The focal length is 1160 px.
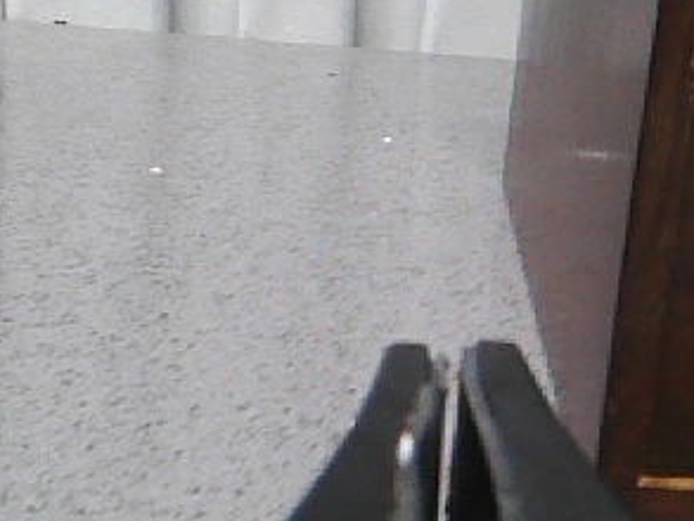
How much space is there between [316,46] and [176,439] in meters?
0.489

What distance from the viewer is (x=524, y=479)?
85mm

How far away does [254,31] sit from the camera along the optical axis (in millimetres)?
792

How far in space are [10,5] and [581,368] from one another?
58.9cm

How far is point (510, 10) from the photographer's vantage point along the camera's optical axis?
0.777 m

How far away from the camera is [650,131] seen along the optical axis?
0.269 meters

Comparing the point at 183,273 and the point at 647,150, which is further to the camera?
the point at 183,273

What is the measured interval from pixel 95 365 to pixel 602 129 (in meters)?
0.173

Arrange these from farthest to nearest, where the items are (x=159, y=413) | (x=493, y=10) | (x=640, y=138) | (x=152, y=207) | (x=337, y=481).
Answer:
(x=493, y=10) > (x=152, y=207) > (x=159, y=413) > (x=640, y=138) > (x=337, y=481)

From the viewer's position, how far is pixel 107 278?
43.6cm

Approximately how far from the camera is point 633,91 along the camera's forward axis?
0.278 metres

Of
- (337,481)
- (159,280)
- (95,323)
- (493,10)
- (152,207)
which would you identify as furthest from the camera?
(493,10)

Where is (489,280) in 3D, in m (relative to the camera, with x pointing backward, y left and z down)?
(-0.447, -0.054, 0.008)

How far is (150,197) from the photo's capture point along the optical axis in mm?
509

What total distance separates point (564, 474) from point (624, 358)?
0.213 metres

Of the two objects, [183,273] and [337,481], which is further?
[183,273]

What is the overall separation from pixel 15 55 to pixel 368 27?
0.232 m

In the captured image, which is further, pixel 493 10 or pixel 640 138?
pixel 493 10

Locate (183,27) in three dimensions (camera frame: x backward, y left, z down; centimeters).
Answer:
(-80.7, 11.4, -16.2)

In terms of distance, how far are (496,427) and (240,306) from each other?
328 mm

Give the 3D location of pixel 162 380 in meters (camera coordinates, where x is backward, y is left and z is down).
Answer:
(-0.371, 0.056, 0.035)

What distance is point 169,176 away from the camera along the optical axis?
0.535 metres

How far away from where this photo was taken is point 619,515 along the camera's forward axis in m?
0.080
